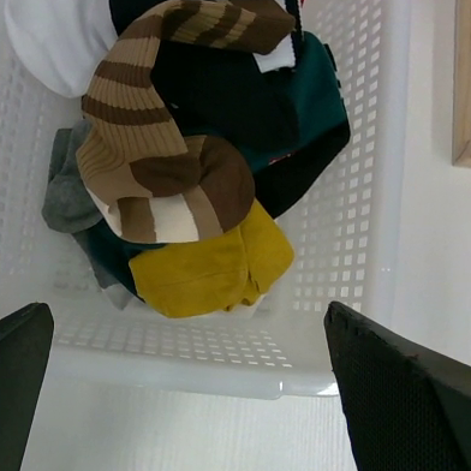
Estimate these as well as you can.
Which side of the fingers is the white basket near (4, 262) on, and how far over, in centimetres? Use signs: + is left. +12.0
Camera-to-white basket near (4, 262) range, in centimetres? 31.3
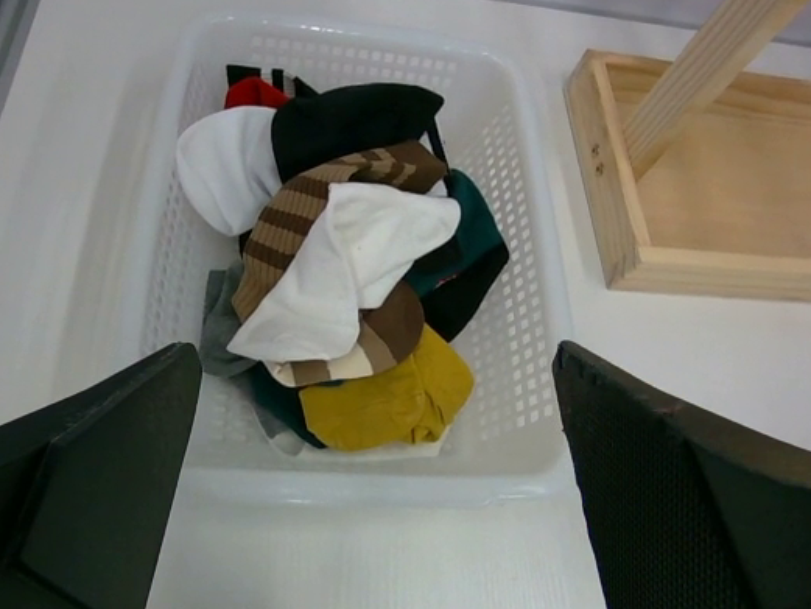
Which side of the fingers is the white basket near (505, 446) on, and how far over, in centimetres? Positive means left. -8.8
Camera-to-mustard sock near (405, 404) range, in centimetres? 37.6
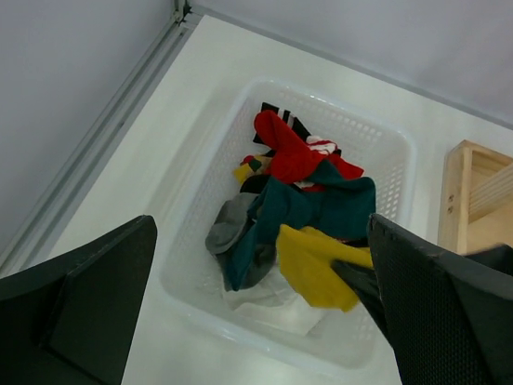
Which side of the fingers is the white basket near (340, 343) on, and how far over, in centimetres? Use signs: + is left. -10.0
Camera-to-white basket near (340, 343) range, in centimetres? 43.2
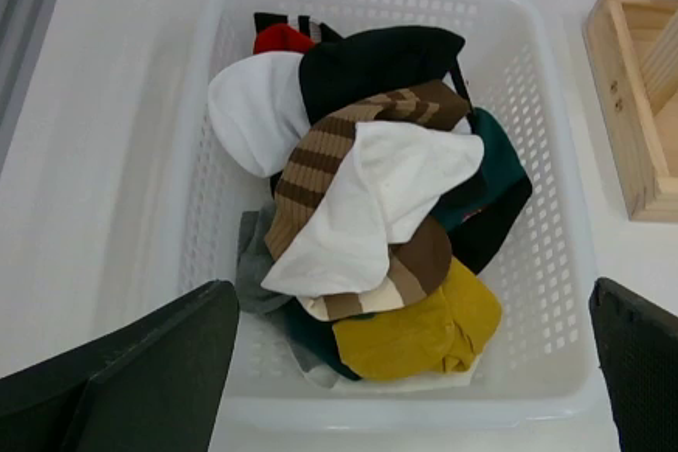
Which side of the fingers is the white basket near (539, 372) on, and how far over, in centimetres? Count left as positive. -8.7
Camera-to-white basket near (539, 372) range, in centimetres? 39.9
